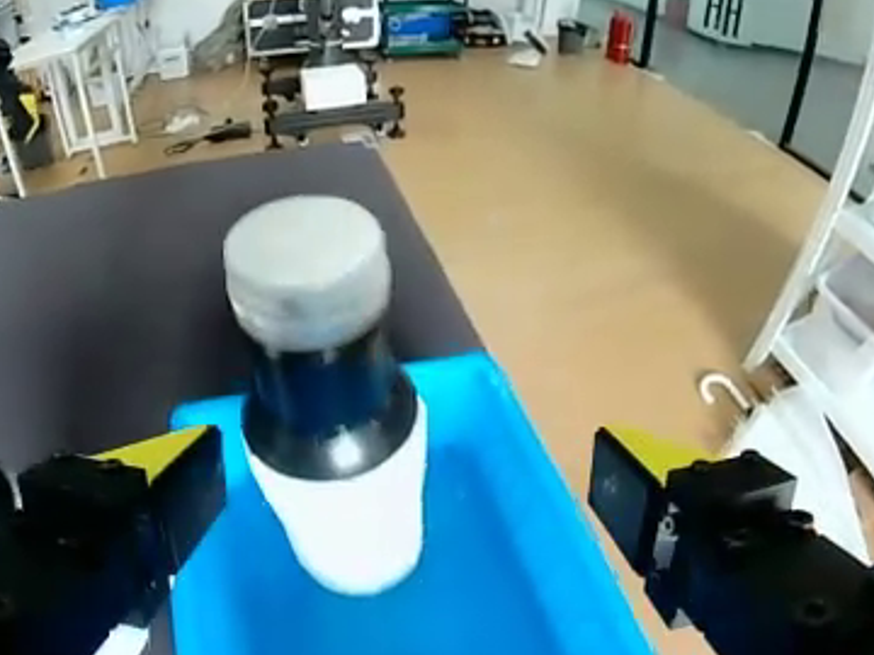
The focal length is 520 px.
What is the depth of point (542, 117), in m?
2.842
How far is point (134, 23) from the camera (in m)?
3.066
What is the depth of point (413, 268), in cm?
44.3
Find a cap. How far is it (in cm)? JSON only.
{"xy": [304, 258], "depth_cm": 11.5}
